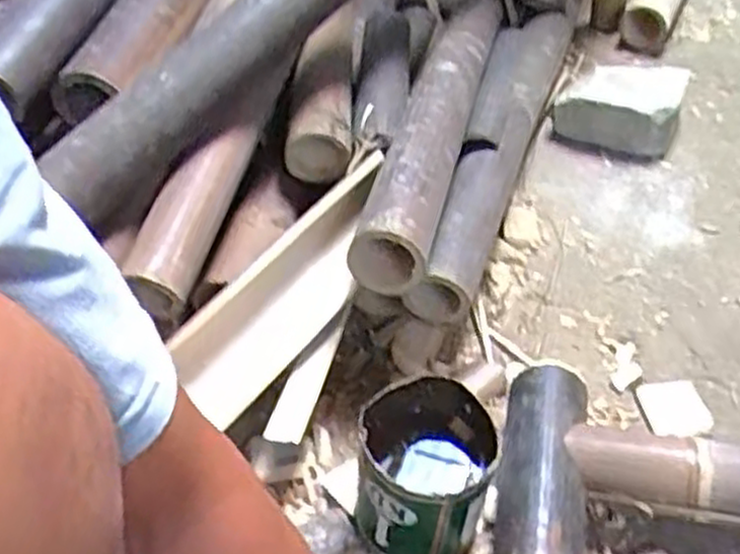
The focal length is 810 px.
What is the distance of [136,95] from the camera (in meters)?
0.708

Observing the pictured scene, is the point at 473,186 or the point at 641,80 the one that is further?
the point at 641,80

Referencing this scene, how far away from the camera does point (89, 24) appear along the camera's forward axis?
0.846 meters

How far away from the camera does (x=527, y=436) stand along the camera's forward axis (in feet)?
2.075

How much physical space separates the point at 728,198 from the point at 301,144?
18.98 inches

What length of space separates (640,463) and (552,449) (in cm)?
6.6

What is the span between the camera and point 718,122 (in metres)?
1.015

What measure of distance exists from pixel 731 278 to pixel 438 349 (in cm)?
32.0

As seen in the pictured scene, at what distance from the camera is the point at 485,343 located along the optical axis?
2.571 ft

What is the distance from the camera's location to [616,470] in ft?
2.021

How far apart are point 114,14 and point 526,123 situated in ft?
1.550

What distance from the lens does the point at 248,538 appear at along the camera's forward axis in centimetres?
33.9

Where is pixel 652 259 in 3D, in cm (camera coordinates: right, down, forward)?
(29.7, -1.8, 84.9)

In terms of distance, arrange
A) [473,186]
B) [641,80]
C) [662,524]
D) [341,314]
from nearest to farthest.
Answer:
[662,524]
[341,314]
[473,186]
[641,80]

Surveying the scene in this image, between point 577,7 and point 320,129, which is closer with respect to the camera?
point 320,129

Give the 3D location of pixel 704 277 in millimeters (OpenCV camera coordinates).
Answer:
(346, 0, 833)

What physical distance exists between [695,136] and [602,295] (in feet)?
0.986

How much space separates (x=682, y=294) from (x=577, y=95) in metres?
0.302

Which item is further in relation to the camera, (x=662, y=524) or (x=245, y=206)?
(x=245, y=206)

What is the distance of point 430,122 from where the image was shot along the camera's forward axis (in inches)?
30.30

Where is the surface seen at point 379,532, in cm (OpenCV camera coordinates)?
(0.7, 18.8, 60.0)

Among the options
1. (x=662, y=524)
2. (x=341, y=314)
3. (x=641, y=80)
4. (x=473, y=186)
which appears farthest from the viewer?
(x=641, y=80)

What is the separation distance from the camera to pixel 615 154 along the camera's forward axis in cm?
102.5
